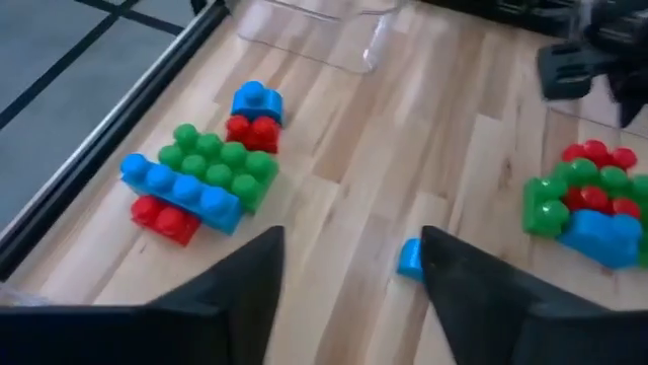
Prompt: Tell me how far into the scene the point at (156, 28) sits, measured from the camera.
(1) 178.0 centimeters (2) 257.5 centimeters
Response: 1

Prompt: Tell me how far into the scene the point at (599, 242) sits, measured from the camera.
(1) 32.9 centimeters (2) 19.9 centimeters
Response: 1

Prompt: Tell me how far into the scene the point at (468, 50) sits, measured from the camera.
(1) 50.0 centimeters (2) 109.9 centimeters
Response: 1

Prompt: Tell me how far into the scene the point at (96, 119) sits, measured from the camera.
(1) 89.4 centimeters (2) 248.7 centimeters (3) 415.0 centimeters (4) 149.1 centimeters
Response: 4

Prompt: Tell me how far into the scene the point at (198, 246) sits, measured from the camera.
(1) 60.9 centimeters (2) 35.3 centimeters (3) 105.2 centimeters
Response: 2

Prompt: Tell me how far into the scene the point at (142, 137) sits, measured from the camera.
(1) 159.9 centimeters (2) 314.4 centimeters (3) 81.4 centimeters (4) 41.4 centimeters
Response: 4

